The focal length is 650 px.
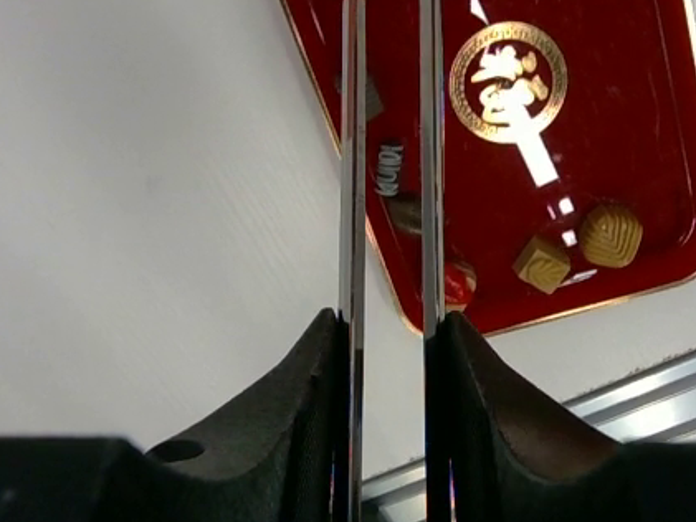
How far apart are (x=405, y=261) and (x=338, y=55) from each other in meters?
0.107

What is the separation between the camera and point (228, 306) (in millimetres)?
370

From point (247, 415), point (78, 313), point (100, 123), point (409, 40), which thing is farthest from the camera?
point (78, 313)

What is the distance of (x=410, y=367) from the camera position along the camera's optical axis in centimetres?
37.1

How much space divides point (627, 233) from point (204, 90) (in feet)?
0.718

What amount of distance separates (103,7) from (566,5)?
0.217 m

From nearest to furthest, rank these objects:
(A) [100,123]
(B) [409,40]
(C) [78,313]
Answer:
(B) [409,40], (A) [100,123], (C) [78,313]

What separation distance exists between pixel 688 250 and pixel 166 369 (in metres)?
0.297

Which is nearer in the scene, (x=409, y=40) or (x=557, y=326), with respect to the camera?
(x=409, y=40)

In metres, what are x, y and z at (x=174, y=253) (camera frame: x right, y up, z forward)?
(-0.093, 0.004, 0.361)

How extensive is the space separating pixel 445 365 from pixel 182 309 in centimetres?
27.4

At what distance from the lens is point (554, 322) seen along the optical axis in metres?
0.349

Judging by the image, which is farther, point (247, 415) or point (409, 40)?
point (409, 40)

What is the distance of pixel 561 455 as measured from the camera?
69mm

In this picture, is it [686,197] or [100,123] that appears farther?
[100,123]

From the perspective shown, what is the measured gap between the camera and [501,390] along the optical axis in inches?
3.76

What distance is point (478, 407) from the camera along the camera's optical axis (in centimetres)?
8.9

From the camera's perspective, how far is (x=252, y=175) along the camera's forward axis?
0.338 meters

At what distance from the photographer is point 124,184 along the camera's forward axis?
0.349 m

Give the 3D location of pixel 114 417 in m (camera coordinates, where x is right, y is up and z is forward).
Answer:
(-0.142, -0.095, 0.412)

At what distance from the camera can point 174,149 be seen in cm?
33.8

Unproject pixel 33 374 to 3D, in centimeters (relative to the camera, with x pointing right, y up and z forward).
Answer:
(-18.7, -6.8, 40.6)

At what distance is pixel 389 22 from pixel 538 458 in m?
0.266
